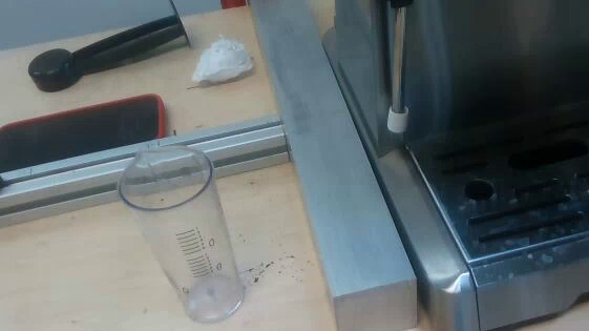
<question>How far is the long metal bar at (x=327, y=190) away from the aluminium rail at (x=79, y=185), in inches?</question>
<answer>8.1 inches</answer>
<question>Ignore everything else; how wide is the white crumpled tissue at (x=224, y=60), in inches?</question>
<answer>2.0 inches</answer>
